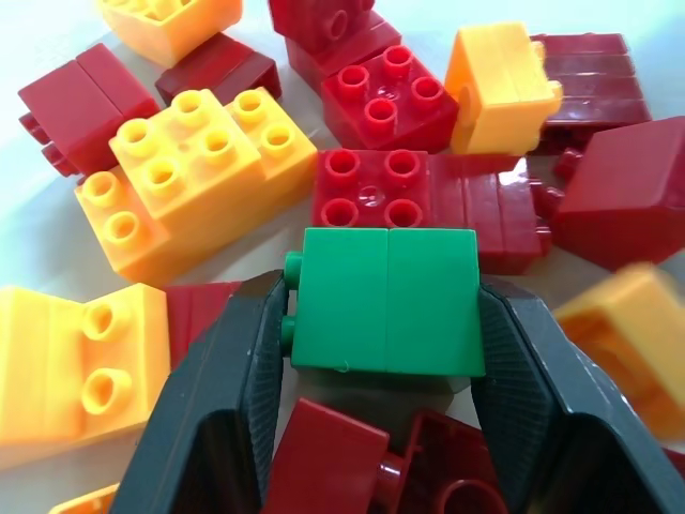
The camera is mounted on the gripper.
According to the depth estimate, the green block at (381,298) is 0.09 metres from the camera.
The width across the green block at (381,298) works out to 0.04 metres.
